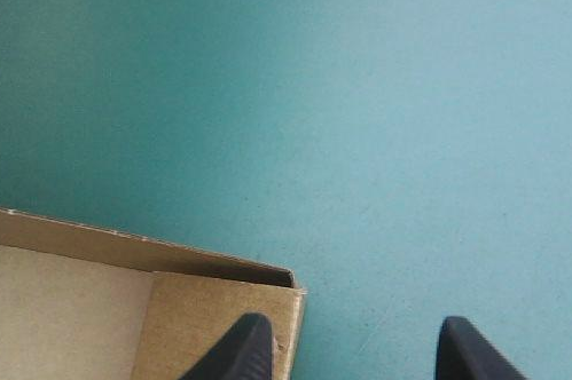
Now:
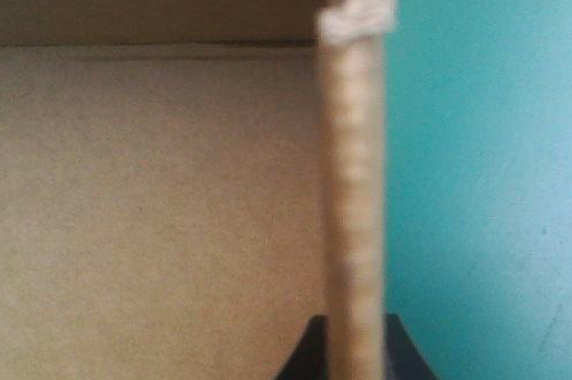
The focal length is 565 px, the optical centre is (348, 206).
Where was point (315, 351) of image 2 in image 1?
on the gripper
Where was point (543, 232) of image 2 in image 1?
[239, 200]
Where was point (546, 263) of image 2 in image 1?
[241, 224]
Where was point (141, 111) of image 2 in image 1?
out of view
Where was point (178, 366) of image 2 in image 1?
out of view
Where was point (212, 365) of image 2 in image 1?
out of view
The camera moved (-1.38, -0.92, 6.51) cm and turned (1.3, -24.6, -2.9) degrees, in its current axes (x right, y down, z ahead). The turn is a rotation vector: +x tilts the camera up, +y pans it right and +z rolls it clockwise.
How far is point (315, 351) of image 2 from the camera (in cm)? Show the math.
Same point in image 1: it moves with the camera, so can't triangulate
Depth ≈ 10.0 cm
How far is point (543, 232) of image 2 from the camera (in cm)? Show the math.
Same point in image 1: (239, 200)
Lens distortion: small
Without the rotation = (239, 200) rotated by (-1.3, 24.6, 2.9) degrees = (486, 214)
Disparity in x = 486 − 543 = -57 px
Pixels from centre = 486 − 348 = 138 px
Depth = (focal length × move right − pixels from centre × move ahead) ÷ disparity = (565 × (-1.38) − 138 × 6.51) ÷ (-57) = (-779.7 − 898.38) ÷ (-57) = -1678.08 ÷ (-57) = 29.4 cm
